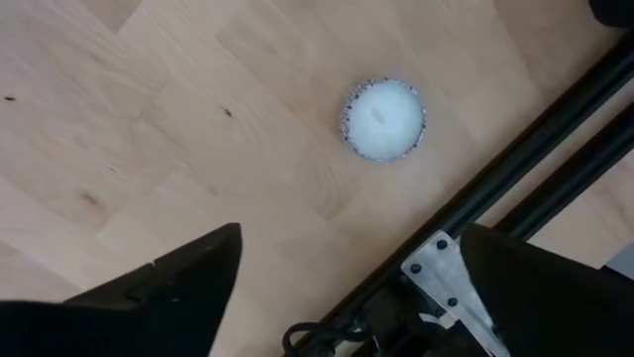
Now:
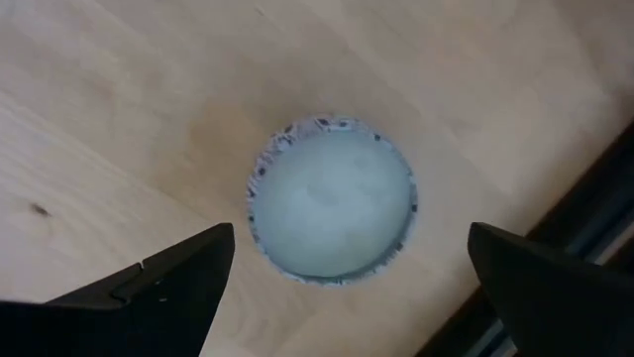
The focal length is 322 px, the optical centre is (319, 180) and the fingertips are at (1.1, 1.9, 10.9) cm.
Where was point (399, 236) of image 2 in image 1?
[415, 141]
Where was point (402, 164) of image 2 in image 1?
[420, 102]
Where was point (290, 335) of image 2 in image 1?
[348, 203]
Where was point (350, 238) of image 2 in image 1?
[391, 138]
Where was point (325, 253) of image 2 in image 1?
[378, 145]
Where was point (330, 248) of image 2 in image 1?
[381, 142]
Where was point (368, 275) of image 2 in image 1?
[398, 159]
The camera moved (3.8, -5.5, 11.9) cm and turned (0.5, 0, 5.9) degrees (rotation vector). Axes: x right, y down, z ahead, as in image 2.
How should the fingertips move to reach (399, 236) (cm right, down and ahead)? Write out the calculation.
Same point in image 1: (415, 141)
Lens distortion: small
With the camera's turn undone = (415, 141) rotated by (-0.5, 0, -5.9) degrees = (411, 134)
Disparity in y = 134 − 236 = -102 px
Pixels from centre = 134 − 180 = -46 px
Depth = (focal length × move down − pixels from centre × move ahead) / disparity = (322 × (-5.5) − (-46) × 11.9) / (-102) = (-1771 − (-547.4)) / (-102) = -1223.6 / (-102) = 12.0 cm
Right of the camera = (x − centre x) × depth / focal length = (399 − 319) × 12.0 / 322 = 3.0 cm
Down from the camera = (y − centre y) × depth / focal length = (236 − 180) × 12.0 / 322 = 2.1 cm
Offset = (right, down, depth) − fingertips = (3.0, 2.1, 12.0) − (1.1, 1.9, 10.9) = (1.9, 0.2, 1.1) cm
Between the fingers? maybe
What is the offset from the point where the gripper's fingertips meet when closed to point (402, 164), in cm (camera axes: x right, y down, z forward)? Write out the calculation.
Same point in image 1: (420, 102)
Lens distortion: small
With the camera's turn undone = (420, 102) rotated by (-0.5, 0, -5.9) degrees = (411, 95)
Disparity in y = 95 − 164 = -69 px
Pixels from centre = 95 − 180 = -85 px
Depth = (focal length × move down − pixels from centre × move ahead) / disparity = (322 × (-5.5) − (-85) × 11.9) / (-69) = (-1771 − (-1011.5)) / (-69) = -759.5 / (-69) = 11.0 cm
Right of the camera = (x − centre x) × depth / focal length = (402 − 319) × 11.0 / 322 = 2.8 cm
Down from the camera = (y − centre y) × depth / focal length = (164 − 180) × 11.0 / 322 = -0.5 cm
Offset = (right, down, depth) − fingertips = (2.8, -0.5, 11.0) − (1.1, 1.9, 10.9) = (1.7, -2.4, 0.1) cm
Between the fingers? no
